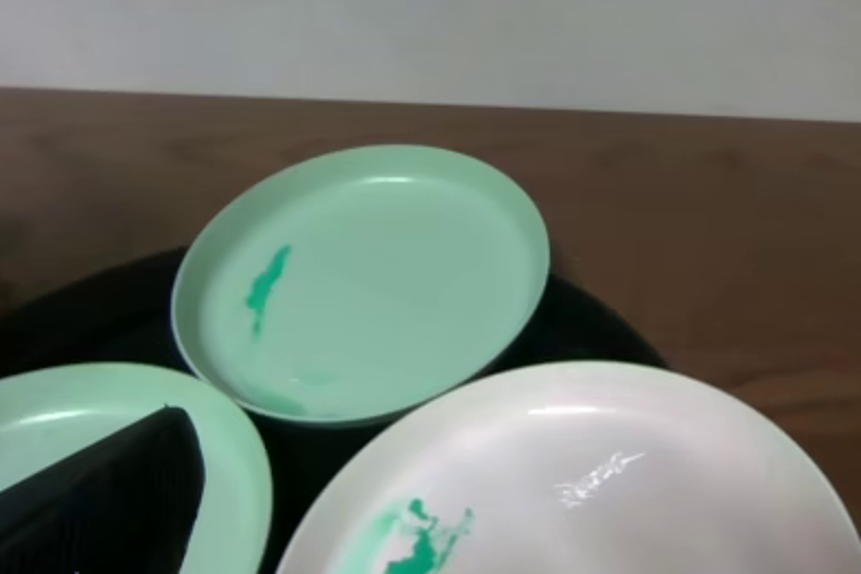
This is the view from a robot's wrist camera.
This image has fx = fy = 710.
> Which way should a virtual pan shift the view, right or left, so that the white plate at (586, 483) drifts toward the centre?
Right.
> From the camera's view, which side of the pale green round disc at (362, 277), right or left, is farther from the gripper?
Left.
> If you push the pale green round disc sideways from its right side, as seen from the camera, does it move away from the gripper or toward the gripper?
Away from the gripper.
